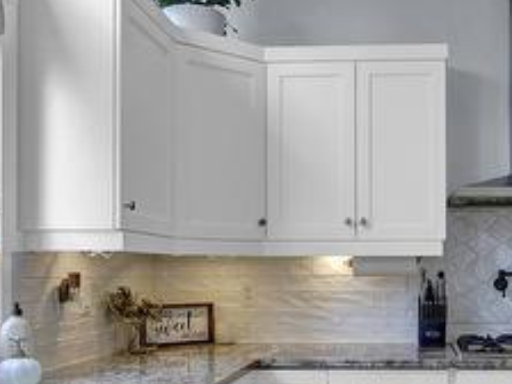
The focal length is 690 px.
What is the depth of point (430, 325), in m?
3.111
